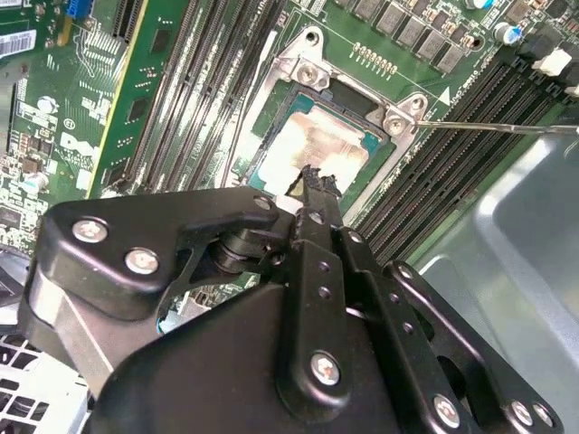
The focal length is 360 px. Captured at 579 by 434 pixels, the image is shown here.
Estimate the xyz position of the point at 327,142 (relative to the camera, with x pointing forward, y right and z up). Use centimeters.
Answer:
(16.6, 1.9, 3.4)

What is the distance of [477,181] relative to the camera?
184 mm

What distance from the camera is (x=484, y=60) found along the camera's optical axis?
15.3 cm

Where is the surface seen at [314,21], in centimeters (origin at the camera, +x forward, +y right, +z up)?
(14.4, 1.1, 7.9)

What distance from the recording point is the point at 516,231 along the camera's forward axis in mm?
168

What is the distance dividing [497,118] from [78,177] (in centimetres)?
21.0

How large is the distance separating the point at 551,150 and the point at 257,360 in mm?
177

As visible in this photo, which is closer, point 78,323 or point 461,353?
point 78,323

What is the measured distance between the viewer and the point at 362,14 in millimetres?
141

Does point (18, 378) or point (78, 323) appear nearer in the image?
point (78, 323)

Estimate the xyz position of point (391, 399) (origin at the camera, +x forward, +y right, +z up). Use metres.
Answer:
(0.071, 0.021, -0.037)

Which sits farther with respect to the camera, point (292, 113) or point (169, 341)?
point (292, 113)

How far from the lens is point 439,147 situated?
0.17 meters

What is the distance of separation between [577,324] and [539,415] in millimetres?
65

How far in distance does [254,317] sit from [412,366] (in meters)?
0.03

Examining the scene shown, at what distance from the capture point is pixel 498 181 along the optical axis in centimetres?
18.5

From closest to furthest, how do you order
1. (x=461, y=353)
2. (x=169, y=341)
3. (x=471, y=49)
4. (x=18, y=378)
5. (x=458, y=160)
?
(x=169, y=341) < (x=461, y=353) < (x=471, y=49) < (x=458, y=160) < (x=18, y=378)

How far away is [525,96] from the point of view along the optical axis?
0.16m

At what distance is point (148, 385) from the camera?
2.03 inches

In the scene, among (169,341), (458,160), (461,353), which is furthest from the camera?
(458,160)

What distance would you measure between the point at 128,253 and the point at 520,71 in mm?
157

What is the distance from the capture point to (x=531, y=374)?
0.439 ft

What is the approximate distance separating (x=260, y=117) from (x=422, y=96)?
0.07 m
